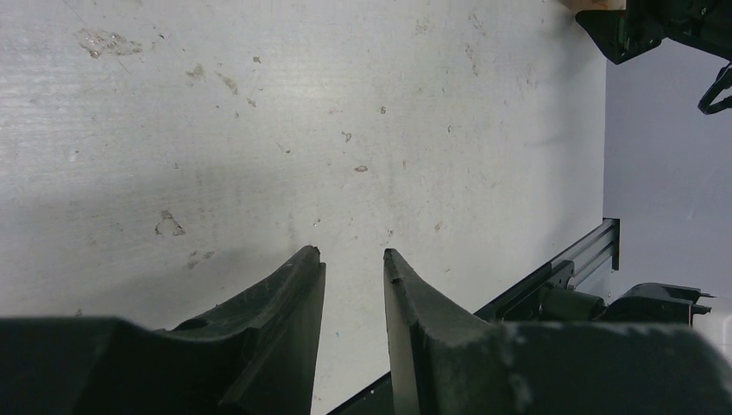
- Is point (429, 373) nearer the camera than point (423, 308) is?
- Yes
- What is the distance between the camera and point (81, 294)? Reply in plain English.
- Estimated at 15.3 cm.
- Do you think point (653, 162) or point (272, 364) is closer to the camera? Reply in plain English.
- It looks like point (272, 364) is nearer.
